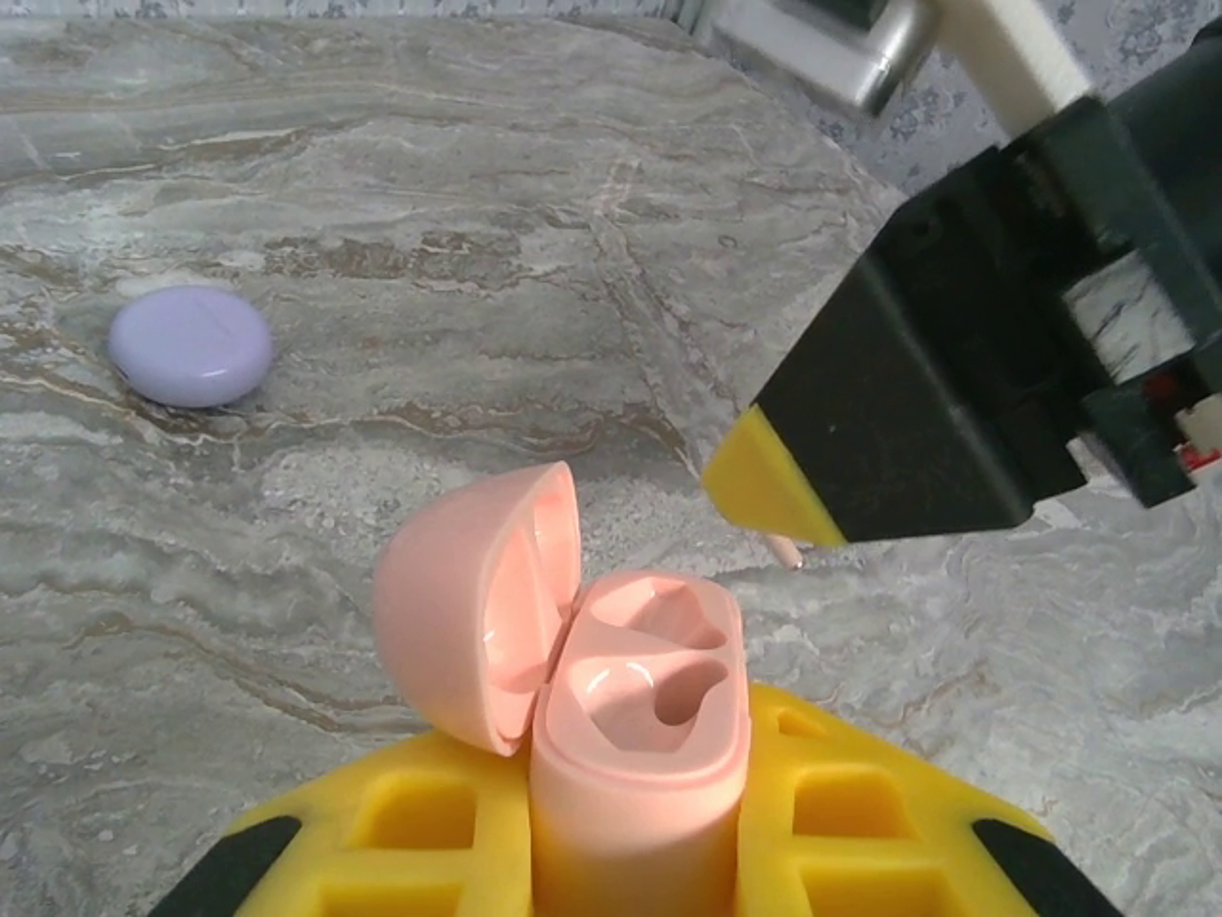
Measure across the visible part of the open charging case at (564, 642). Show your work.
Physical span ≈ 4.0 cm
Edges: (461, 489), (724, 879)
Span in pixels = √((724 − 461)² + (879 − 489)²) = 470 px
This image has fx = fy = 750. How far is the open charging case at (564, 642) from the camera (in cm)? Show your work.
Distance from the camera = focal length × physical span ÷ span in pixels = 750 × 4.0 ÷ 470 = 6.4 cm
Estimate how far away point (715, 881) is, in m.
0.060
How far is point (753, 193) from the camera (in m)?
0.496
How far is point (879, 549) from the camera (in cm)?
31.7
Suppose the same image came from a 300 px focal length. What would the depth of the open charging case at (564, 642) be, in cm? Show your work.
Distance from the camera = focal length × physical span ÷ span in pixels = 300 × 4.0 ÷ 470 = 2.6 cm
